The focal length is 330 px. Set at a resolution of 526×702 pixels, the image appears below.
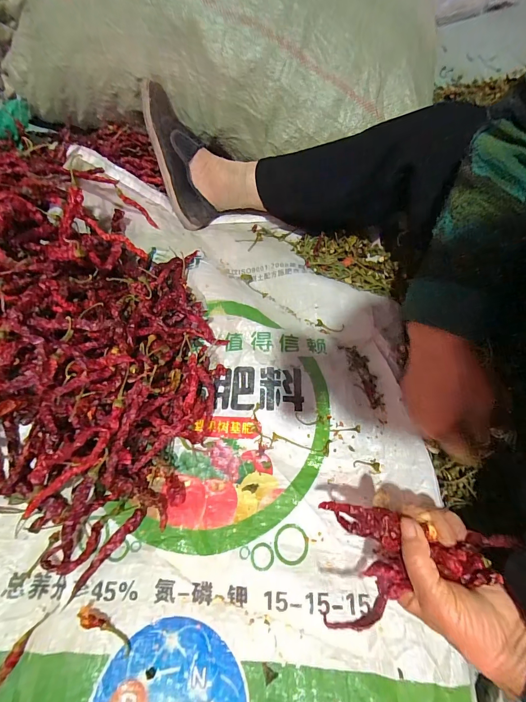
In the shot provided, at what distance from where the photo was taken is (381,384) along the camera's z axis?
443mm

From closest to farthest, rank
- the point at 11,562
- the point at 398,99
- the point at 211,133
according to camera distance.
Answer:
the point at 11,562, the point at 398,99, the point at 211,133

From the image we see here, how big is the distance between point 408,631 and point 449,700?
0.168 feet

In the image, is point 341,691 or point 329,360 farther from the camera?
point 329,360

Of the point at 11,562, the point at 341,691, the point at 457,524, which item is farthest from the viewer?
the point at 11,562

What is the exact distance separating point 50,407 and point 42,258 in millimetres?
173

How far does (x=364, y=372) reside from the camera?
1.490 ft

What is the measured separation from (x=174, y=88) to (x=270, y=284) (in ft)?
1.175

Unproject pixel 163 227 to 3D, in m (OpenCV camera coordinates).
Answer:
(-0.169, -0.219, 0.552)

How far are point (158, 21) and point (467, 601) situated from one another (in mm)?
762

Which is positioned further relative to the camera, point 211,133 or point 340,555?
point 211,133

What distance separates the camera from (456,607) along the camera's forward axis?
25.3 cm

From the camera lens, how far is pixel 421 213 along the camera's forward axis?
498 millimetres

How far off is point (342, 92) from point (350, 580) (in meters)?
0.638

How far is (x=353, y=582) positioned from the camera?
36.7 centimetres

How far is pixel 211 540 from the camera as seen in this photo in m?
0.390

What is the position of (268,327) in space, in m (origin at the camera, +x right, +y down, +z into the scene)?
(0.010, -0.039, 0.468)

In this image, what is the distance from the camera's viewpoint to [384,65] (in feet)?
1.477

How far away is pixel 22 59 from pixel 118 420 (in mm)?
763

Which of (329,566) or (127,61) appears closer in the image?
(329,566)

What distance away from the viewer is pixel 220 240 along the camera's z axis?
1.834ft

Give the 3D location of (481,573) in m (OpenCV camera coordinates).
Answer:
(0.173, 0.171, 0.273)

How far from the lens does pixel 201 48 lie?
0.448 m
